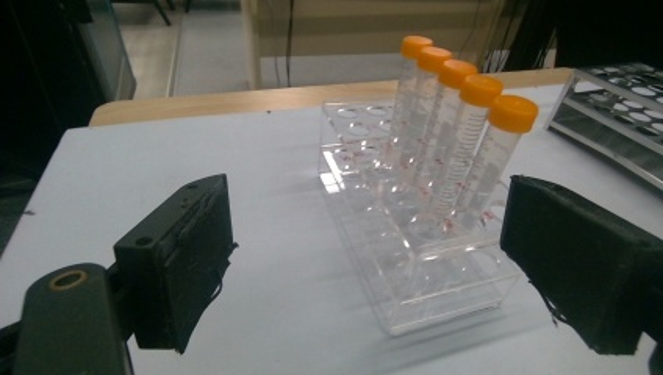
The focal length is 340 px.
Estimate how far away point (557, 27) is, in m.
1.34
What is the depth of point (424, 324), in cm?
20.3
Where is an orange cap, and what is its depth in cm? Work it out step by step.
Position in the image: (515, 111)
Opposite edges: (492, 107), (533, 121)
Span in pixels = √((533 - 492)² + (121 - 107)²) = 43 px
Physical span ≈ 2.0 cm
Distance = focal length × physical span / span in pixels = 340 × 2.0 / 43 = 15.8 cm
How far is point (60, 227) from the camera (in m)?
0.24
